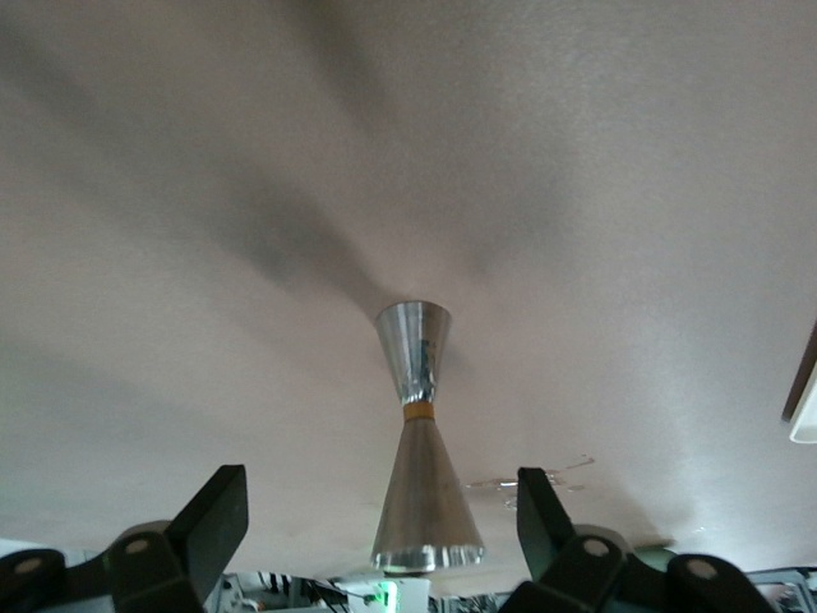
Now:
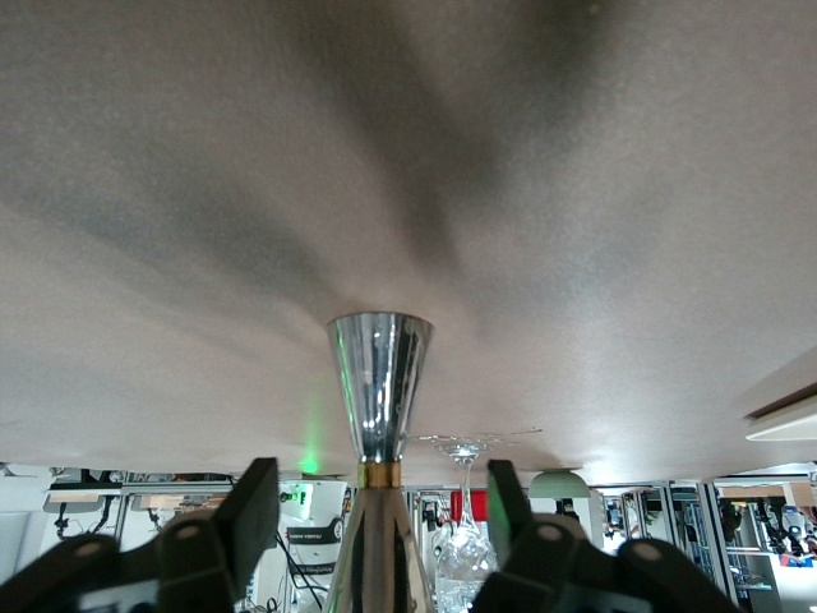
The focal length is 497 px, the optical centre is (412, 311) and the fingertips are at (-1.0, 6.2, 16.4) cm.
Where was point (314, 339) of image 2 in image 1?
[367, 340]
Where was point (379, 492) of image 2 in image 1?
[412, 425]
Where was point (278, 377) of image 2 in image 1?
[346, 395]
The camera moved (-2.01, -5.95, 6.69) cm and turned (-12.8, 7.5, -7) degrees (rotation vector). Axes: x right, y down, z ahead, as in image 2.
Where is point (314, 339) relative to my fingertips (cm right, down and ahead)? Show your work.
Match in image 1: (367, 340)
Lens distortion: small
With the camera's turn undone = (367, 340) rotated by (12.8, -7.5, 7) degrees = (303, 218)
Parallax in y = 218 - 339 = -121 px
Pixels from centre = 218 - 311 = -93 px
Depth = (focal length * move down - pixels from centre * move ahead) / parallax = (497 * (-5.95) - (-93) * 6.69) / (-121) = (-2957.15 - (-622.17)) / (-121) = -2334.98 / (-121) = 19.3 cm
Right of the camera = (x - centre x) * depth / focal length = (314 - 412) * 19.3 / 497 = -3.8 cm
Down from the camera = (y - centre y) * depth / focal length = (339 - 311) * 19.3 / 497 = 1.1 cm
From the fingertips = (right, down, depth) - fingertips = (-3.8, 1.1, 19.3) - (-1.0, 6.2, 16.4) = (-2.8, -5.1, 2.9) cm
Between the fingers? no
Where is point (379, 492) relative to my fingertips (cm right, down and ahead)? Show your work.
Match in image 1: (412, 425)
Lens distortion: small
With the camera's turn undone = (412, 425) rotated by (12.8, -7.5, 7) degrees = (340, 308)
Parallax in y = 308 - 492 = -184 px
Pixels from centre = 308 - 311 = -3 px
Depth = (focal length * move down - pixels from centre * move ahead) / parallax = (497 * (-5.95) - (-3) * 6.69) / (-184) = (-2957.15 - (-20.07)) / (-184) = -2937.08 / (-184) = 16.0 cm
Right of the camera = (x - centre x) * depth / focal length = (379 - 412) * 16.0 / 497 = -1.1 cm
Down from the camera = (y - centre y) * depth / focal length = (492 - 311) * 16.0 / 497 = 5.8 cm
From the fingertips = (right, down, depth) - fingertips = (-1.1, 5.8, 16.0) - (-1.0, 6.2, 16.4) = (-0.1, -0.4, -0.4) cm
Between the fingers? yes
